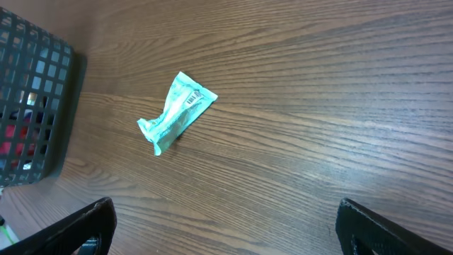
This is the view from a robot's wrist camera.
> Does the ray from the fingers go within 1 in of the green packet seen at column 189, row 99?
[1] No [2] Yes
[1] No
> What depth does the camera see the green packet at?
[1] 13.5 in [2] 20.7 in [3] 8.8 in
[1] 13.5 in
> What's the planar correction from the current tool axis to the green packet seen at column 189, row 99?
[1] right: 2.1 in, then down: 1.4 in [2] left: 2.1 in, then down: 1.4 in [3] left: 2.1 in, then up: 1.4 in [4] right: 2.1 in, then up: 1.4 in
[2] left: 2.1 in, then down: 1.4 in
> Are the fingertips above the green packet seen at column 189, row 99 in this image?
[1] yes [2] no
[2] no
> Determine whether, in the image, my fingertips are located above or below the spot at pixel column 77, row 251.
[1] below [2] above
[2] above
